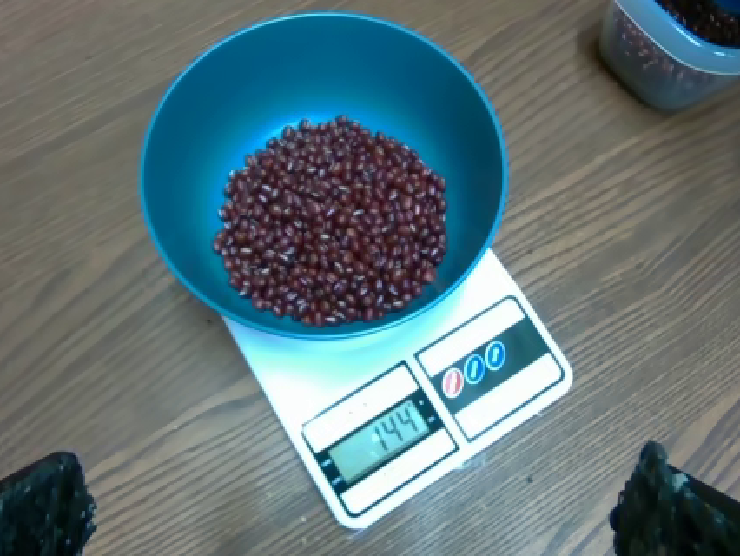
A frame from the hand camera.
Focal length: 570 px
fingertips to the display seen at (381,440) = 21.5 cm
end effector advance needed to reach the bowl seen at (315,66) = 25.9 cm
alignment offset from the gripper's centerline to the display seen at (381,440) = right: 0.9 cm / down: 13.6 cm
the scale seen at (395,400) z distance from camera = 30.8 cm
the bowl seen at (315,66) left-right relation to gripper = left
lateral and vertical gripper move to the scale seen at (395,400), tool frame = right: 1.7 cm / down: 11.9 cm
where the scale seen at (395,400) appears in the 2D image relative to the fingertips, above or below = above
